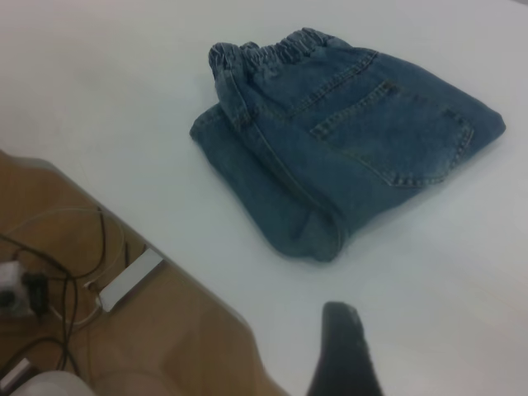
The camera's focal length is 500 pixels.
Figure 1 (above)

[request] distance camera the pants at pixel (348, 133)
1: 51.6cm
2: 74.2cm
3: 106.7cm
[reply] 1
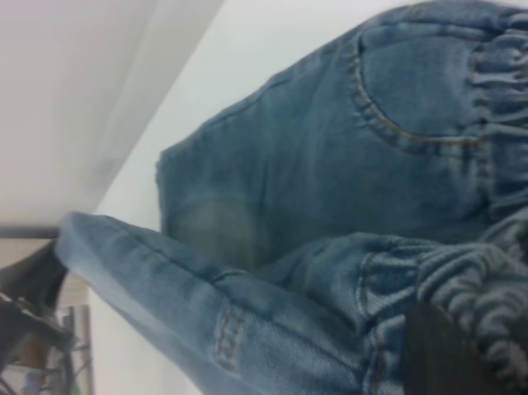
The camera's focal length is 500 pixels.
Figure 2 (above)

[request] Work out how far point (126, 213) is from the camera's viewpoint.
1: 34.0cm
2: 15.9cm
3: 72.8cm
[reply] 3
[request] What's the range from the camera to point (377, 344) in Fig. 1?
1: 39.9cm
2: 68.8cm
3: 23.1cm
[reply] 1
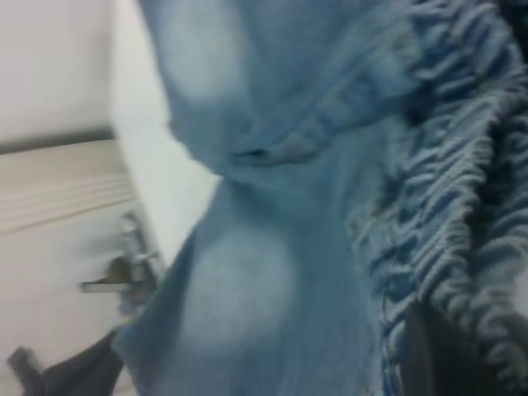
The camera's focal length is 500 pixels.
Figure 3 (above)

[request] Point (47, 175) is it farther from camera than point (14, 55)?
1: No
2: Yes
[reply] 2
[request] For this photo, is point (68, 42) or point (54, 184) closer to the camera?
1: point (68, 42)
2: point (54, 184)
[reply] 1
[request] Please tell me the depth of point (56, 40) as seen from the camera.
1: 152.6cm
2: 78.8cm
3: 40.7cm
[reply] 2
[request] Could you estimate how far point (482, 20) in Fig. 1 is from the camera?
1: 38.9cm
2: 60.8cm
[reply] 2
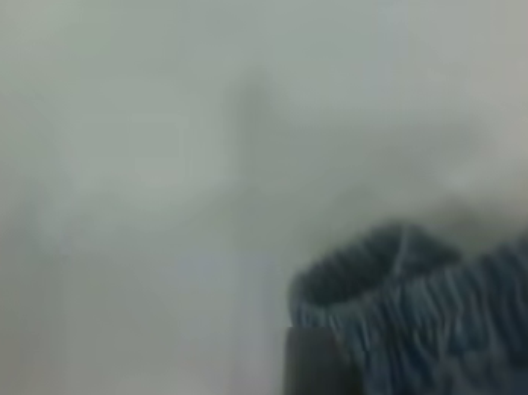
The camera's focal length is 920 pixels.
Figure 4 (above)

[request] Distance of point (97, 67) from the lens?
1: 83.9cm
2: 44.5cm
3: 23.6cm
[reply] 2
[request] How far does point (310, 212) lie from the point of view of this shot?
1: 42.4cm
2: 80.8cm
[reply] 1
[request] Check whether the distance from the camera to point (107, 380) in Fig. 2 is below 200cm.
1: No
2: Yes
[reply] 2
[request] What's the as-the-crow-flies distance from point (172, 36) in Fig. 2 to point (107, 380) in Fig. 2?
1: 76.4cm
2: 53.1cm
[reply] 2
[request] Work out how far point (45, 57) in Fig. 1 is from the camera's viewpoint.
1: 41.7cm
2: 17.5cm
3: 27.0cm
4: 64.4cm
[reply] 4
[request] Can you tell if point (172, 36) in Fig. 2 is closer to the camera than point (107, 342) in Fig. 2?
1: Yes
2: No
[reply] 1
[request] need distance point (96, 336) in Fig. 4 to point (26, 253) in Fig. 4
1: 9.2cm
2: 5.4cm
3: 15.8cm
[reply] 2
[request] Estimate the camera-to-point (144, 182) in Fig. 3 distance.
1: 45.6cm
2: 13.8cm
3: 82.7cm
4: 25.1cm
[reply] 3
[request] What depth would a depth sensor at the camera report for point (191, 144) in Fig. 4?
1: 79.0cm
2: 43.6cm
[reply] 2
